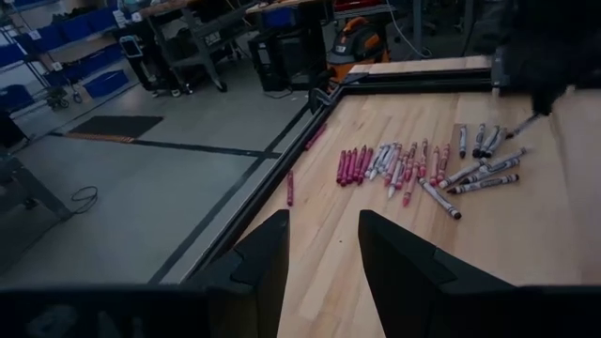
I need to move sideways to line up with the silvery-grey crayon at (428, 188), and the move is 16 cm to the right.
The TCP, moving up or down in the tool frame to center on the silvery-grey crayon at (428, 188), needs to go 11 cm down.
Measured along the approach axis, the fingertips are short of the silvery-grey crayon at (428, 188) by 29 cm.
